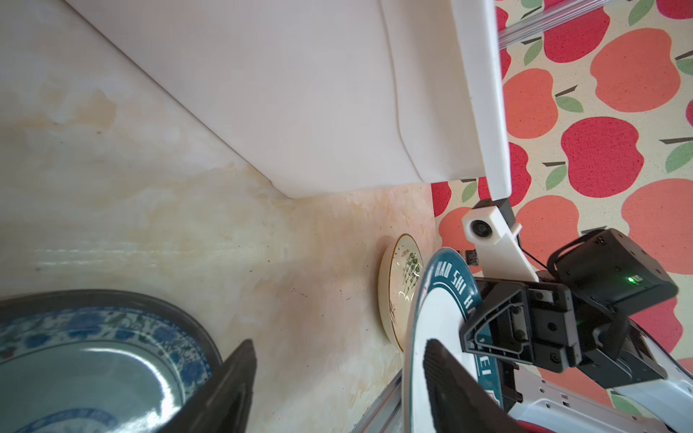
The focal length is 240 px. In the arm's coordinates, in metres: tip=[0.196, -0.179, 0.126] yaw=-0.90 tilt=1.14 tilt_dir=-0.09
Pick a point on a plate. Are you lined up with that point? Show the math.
Plate: pixel (400, 263)
Spot straight below the gripper: (342, 349)
Error right in the picture: about 0.349 m
Error up in the picture: about 0.049 m
Picture right, in the arm's axes = (cos(yaw), sin(yaw)) = (cos(-0.90), sin(-0.90)) = (0.622, -0.783)
Picture up, in the arm's axes = (-sin(yaw), cos(yaw)) = (0.783, 0.622)
Move = error right * picture right + error up * picture up = 0.349 * (0.622, -0.783) + 0.049 * (0.783, 0.622) = (0.255, -0.243) m
Target = tip + move = (0.196, -0.179) + (0.255, -0.243) = (0.451, -0.422) m
Distance to move = sqrt(0.255^2 + (-0.243)^2) = 0.352 m
Lined up (within 0.02 m)? 0.352 >= 0.02, so no
